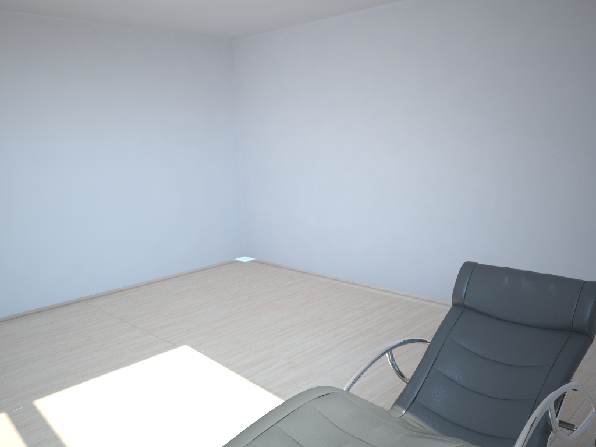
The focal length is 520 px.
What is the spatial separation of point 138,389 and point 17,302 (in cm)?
230

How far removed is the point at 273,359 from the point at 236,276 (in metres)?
2.46

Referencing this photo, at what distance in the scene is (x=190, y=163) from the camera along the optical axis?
6.43 m

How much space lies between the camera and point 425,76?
4893mm

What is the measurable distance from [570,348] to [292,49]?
4.65 m

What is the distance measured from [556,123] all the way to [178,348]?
3583 mm

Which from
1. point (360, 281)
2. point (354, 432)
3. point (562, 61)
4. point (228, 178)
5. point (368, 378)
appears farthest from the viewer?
point (228, 178)

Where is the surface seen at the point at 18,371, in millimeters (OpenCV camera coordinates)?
(-2144, 1131, 3957)

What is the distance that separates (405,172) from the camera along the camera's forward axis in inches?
205

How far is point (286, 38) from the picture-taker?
6.07 m

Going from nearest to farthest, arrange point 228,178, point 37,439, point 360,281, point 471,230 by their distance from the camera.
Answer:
point 37,439
point 471,230
point 360,281
point 228,178

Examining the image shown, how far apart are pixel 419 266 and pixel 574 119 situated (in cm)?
197

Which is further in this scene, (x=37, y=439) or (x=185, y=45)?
(x=185, y=45)

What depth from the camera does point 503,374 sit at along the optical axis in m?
2.50

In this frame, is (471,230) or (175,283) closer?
(471,230)

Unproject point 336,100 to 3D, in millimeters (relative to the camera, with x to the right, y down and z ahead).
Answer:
(420, -1357, 5688)

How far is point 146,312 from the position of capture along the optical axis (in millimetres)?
5186

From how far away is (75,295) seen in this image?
5557 millimetres

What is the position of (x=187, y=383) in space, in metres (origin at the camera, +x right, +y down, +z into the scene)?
(-0.78, 1.14, 3.67)

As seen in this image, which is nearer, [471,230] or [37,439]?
[37,439]

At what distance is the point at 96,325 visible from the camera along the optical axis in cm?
486

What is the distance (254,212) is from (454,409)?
478cm

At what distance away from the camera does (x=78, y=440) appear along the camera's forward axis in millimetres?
3021
